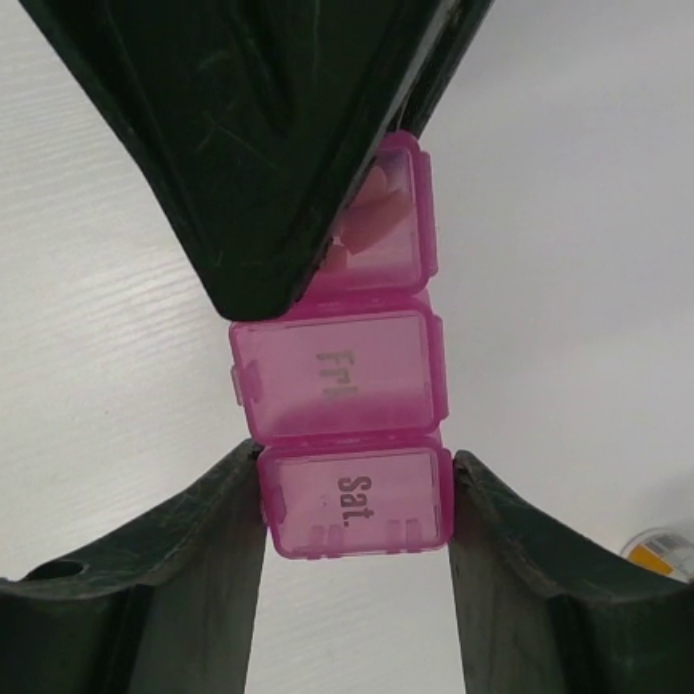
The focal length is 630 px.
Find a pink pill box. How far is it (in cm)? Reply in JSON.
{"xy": [339, 379], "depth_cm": 11.9}
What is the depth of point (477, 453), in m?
0.326
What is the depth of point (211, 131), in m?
0.083
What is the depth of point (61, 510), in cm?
29.4
